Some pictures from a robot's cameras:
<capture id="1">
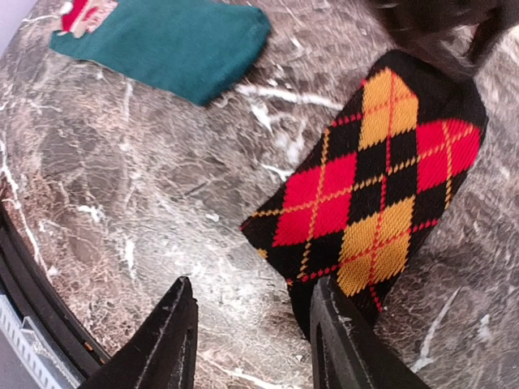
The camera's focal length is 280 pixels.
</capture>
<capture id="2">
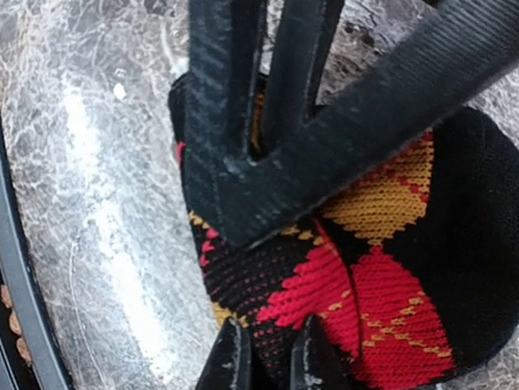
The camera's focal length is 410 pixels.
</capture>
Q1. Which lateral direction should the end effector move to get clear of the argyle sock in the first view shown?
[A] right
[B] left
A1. B

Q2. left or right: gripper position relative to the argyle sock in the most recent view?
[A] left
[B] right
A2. A

